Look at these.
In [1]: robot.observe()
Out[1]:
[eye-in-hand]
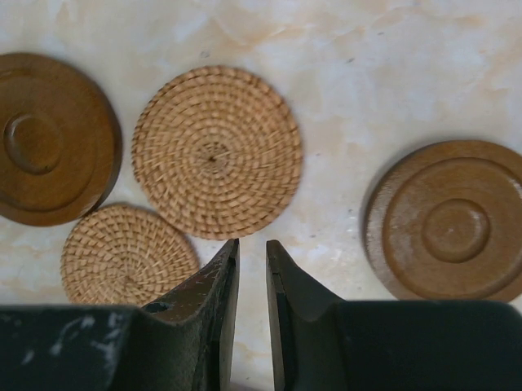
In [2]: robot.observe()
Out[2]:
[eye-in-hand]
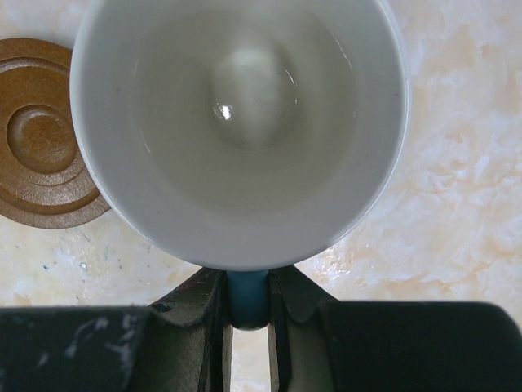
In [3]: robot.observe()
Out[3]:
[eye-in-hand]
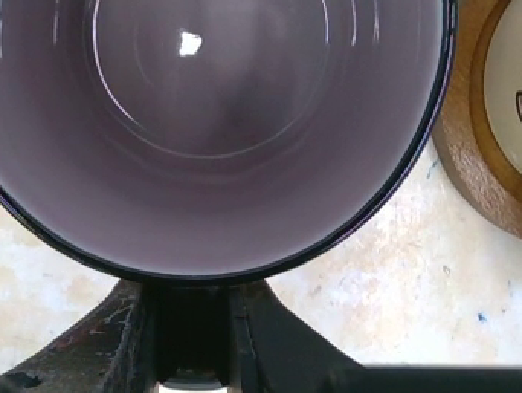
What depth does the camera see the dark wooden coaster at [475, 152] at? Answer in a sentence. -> The depth of the dark wooden coaster at [475, 152] is 192 mm.
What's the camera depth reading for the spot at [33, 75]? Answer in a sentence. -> Looking through the camera, the spot at [33, 75] is about 113 mm away.
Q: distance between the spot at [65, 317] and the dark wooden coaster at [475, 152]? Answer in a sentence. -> A string stretched from the spot at [65, 317] to the dark wooden coaster at [475, 152] would measure 146 mm.
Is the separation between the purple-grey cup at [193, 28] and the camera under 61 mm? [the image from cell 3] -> No.
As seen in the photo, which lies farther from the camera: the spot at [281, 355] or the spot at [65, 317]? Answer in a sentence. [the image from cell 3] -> Between the spot at [65, 317] and the spot at [281, 355], the one that lies farther from the camera is the spot at [65, 317].
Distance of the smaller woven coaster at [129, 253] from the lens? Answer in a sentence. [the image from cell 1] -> Looking through the camera, the smaller woven coaster at [129, 253] is about 214 mm away.
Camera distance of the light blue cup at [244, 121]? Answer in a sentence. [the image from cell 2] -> Measured from the camera, the light blue cup at [244, 121] is 158 mm away.
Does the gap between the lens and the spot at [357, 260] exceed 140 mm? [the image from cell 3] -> Yes.
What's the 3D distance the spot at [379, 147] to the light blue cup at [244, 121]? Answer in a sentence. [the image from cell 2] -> The real-world distance between the spot at [379, 147] and the light blue cup at [244, 121] is approximately 81 mm.
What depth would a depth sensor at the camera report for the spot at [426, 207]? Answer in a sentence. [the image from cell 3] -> The range from the camera to the spot at [426, 207] is 205 mm.
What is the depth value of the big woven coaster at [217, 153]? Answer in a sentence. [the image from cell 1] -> From where the picture was taken, the big woven coaster at [217, 153] is about 197 mm away.
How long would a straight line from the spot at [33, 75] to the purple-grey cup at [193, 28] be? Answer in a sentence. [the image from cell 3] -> The distance from the spot at [33, 75] to the purple-grey cup at [193, 28] is 38 mm.
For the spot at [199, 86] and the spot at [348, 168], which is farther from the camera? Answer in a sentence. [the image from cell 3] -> Of the spot at [199, 86] and the spot at [348, 168], the more remote from the camera is the spot at [199, 86].
